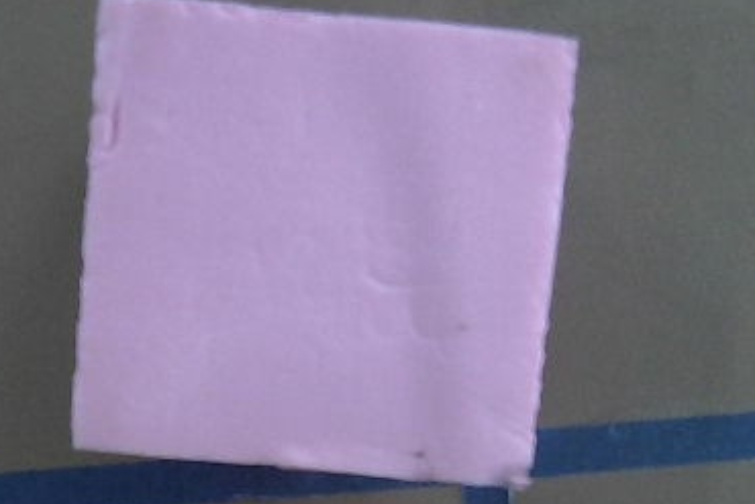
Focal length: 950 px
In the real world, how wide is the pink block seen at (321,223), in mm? roughly 61 mm
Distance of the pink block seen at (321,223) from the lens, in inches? The depth is 4.8 in.
